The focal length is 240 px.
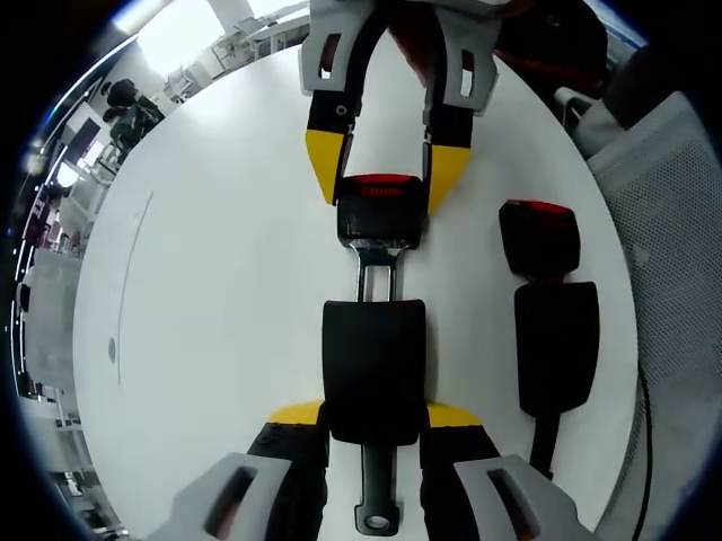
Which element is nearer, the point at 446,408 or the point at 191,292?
the point at 446,408

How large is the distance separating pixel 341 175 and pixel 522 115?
220 millimetres

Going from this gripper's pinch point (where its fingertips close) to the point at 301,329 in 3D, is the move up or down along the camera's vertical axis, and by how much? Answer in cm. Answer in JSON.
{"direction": "up", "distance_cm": 3.1}

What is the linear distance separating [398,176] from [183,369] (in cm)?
22.8

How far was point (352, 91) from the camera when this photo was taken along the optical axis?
9.0 cm

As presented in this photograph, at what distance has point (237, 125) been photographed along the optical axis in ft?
0.71

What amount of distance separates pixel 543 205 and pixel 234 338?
0.743 feet

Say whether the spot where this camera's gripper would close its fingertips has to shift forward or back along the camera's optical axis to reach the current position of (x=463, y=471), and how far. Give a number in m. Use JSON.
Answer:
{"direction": "back", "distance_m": 0.067}

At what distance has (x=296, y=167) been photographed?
17.8cm

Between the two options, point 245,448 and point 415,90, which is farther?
point 415,90

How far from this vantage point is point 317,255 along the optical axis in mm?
155

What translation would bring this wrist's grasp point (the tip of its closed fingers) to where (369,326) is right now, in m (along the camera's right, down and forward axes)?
(-0.004, -0.040, -0.008)

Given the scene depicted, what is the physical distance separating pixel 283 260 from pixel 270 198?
0.06 meters

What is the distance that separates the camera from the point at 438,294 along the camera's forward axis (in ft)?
0.46

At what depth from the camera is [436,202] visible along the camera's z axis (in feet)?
0.44

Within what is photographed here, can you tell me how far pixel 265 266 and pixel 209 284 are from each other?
0.193 feet

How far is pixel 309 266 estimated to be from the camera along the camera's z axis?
0.15m

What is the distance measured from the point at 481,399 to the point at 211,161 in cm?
34.3

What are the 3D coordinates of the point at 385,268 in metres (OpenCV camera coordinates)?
(0.009, -0.011, 0.146)

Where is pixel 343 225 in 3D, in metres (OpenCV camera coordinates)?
(-0.016, -0.036, 0.137)

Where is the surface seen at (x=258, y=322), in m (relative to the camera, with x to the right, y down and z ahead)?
(-0.077, 0.025, 0.150)

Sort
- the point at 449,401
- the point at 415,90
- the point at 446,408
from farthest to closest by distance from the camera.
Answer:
the point at 415,90, the point at 449,401, the point at 446,408

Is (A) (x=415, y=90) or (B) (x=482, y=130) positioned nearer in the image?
(B) (x=482, y=130)

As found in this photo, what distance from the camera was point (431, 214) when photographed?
0.15 m

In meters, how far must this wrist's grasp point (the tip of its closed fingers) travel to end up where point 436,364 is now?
0.04

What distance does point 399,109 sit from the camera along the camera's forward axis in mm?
182

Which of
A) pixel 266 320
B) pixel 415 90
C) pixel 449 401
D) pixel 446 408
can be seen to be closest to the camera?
pixel 446 408
